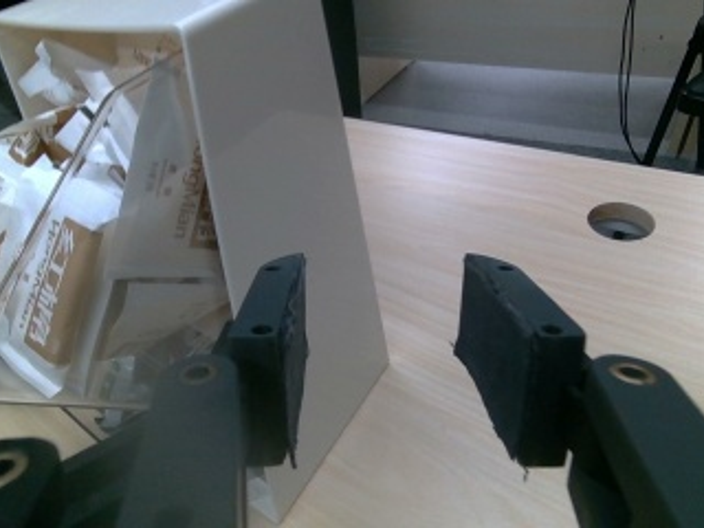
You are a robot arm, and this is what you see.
Query: What's the depth of the spot at pixel (34,302) in this frame?
[1] 326 mm
[2] 708 mm
[3] 150 mm
[4] 1541 mm
Result: [3]
Query: For the spot at pixel (656,335) and the spot at pixel (251,126), which is farther from the camera?
[1] the spot at pixel (656,335)
[2] the spot at pixel (251,126)
Result: [1]
Query: Next, the distance between the spot at pixel (251,126) and the spot at pixel (656,335).
[1] 301 mm
[2] 74 mm
[3] 149 mm
[4] 36 mm
Result: [1]
Query: How far back from the lens is the spot at pixel (687,304)?
[1] 76 mm
[2] 36 mm
[3] 160 mm
[4] 336 mm
Result: [4]
Query: Could you figure out which of the spot at pixel (487,106) and the spot at pixel (357,390) is farther away?
[1] the spot at pixel (487,106)
[2] the spot at pixel (357,390)
Result: [1]
Query: depth of the spot at pixel (542,25)
[1] 1033 mm
[2] 1549 mm
Result: [2]
Query: How distant is the spot at pixel (542,25) from the spot at pixel (34,302)?
[1] 1757 mm
[2] 839 mm
Result: [1]
